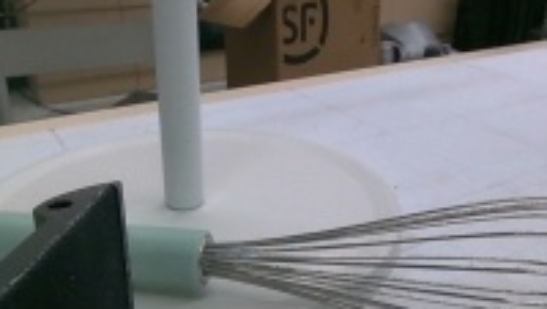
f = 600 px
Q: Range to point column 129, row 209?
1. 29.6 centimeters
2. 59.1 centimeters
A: 1.
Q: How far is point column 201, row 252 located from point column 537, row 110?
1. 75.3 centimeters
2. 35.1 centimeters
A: 2.
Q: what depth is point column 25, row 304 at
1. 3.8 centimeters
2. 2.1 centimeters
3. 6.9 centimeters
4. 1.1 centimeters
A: 3.
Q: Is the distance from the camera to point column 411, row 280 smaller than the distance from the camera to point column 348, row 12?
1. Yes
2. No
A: 1.
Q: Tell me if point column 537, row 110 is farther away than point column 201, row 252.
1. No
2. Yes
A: 2.
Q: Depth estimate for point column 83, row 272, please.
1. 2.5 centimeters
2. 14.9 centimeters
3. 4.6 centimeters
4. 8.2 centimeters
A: 4.
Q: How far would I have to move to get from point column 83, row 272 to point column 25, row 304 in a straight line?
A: 1.4 centimeters
